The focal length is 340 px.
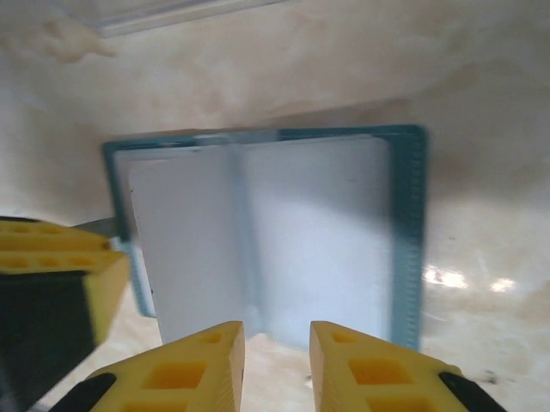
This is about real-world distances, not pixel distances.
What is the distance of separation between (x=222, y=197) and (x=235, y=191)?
0.016 metres

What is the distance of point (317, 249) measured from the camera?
0.500 ft

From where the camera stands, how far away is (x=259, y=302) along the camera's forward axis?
172mm

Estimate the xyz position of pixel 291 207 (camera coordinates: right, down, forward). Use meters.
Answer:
(0.007, -0.001, 0.149)

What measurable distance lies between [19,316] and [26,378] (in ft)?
0.083

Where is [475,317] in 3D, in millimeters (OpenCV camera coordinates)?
(84, 45, 140)

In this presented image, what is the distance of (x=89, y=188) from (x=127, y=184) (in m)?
0.030

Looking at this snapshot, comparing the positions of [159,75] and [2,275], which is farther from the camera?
[159,75]

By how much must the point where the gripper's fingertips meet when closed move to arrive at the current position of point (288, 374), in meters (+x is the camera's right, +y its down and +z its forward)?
(0.007, 0.055, 0.091)

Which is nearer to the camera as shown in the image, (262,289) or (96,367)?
(262,289)

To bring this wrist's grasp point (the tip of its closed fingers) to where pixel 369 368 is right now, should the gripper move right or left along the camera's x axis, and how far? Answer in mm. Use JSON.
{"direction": "right", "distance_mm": 19}

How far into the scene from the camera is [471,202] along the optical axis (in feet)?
0.420

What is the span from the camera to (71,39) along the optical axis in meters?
0.166

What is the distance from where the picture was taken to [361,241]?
146mm

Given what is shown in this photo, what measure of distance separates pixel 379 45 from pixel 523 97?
5.2 centimetres

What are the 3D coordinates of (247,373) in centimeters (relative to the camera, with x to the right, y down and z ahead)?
(-1.6, 9.5, 19.4)

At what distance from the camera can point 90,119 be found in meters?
0.177

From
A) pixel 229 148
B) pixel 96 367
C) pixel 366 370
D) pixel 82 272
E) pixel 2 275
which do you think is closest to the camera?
pixel 366 370

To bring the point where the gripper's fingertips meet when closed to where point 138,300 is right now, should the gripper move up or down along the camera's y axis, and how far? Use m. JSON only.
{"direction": "down", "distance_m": 0.019}

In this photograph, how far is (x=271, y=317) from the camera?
0.175 m

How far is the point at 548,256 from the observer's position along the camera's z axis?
0.125m

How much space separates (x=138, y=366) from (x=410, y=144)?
0.115 m

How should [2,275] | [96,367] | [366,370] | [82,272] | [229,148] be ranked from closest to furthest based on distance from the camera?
[366,370] < [2,275] < [82,272] < [229,148] < [96,367]

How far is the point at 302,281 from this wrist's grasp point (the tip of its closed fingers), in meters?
0.068

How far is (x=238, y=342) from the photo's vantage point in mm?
81

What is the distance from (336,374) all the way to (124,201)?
0.516 ft

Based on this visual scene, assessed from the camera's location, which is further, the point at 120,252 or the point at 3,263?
the point at 120,252
